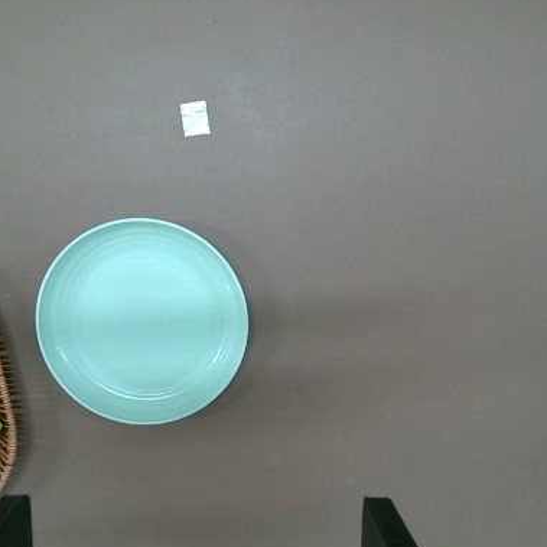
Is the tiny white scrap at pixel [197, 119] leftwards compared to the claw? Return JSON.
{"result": true}
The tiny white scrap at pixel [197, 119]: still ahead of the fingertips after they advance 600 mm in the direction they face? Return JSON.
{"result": false}
